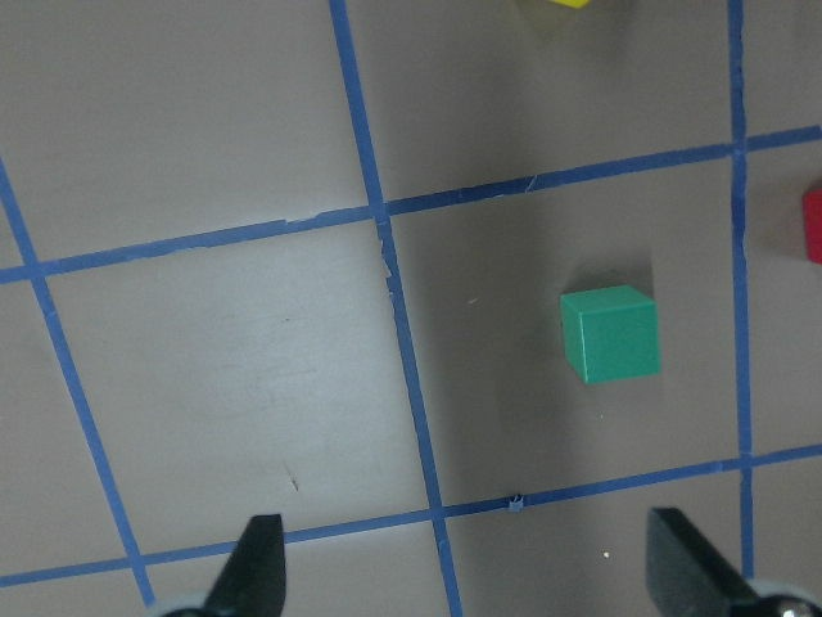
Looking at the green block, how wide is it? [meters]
0.061
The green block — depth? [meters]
0.367
